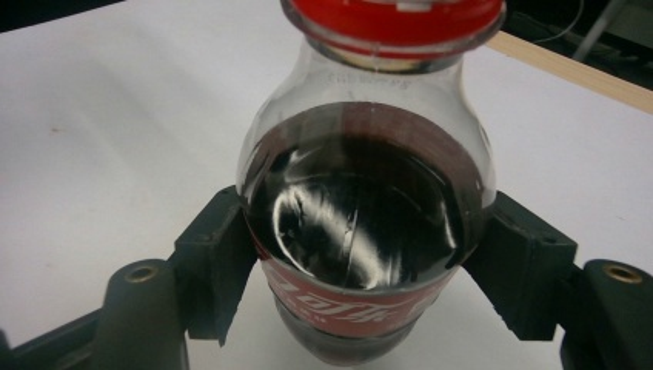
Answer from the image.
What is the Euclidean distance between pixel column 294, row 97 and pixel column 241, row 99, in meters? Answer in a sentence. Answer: The actual distance between pixel column 294, row 97 and pixel column 241, row 99 is close to 0.252 m.
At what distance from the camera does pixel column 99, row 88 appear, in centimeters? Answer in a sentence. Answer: The camera sees pixel column 99, row 88 at a depth of 30.9 cm.
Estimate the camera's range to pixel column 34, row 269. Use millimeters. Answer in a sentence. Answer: In camera coordinates, pixel column 34, row 269 has a depth of 199 mm.
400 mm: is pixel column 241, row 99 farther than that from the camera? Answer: No
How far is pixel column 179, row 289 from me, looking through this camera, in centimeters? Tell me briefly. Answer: Pixel column 179, row 289 sits 6.8 cm from the camera.
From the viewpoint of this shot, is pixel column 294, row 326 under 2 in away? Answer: No
